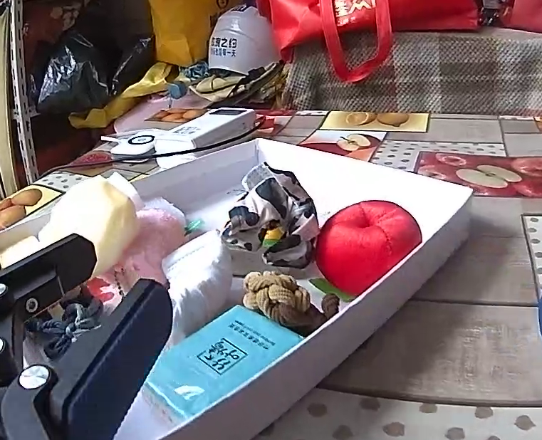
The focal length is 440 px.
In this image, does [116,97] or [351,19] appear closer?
[351,19]

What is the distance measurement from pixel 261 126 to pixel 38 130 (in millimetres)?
823

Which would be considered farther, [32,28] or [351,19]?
[32,28]

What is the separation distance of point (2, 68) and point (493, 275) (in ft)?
4.05

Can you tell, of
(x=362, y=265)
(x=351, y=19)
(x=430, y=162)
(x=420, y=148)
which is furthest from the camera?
(x=351, y=19)

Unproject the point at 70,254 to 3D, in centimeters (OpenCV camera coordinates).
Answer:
(-7.4, 1.5, 15.0)

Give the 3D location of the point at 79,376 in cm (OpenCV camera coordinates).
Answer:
(-3.9, 3.2, 7.9)

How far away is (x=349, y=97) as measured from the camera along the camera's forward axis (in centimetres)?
79.5

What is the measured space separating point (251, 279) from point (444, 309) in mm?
123

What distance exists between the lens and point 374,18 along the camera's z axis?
677mm

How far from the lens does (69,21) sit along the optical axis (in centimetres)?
112.2

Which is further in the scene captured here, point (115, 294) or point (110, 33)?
point (110, 33)

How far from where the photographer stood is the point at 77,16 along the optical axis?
1096mm

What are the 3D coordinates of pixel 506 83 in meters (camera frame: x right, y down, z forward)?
(0.401, -0.230, 0.651)

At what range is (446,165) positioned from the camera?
1.498 feet

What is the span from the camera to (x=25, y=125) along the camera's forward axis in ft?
3.50

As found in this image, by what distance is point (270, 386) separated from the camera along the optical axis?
0.18m

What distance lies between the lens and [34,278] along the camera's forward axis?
135mm

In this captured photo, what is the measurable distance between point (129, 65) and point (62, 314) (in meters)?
0.91

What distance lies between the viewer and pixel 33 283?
133 millimetres

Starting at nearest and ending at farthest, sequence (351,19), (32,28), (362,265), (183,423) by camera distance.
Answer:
(183,423)
(362,265)
(351,19)
(32,28)

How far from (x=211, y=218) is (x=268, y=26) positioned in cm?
66.6

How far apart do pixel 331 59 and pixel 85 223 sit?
0.65 meters
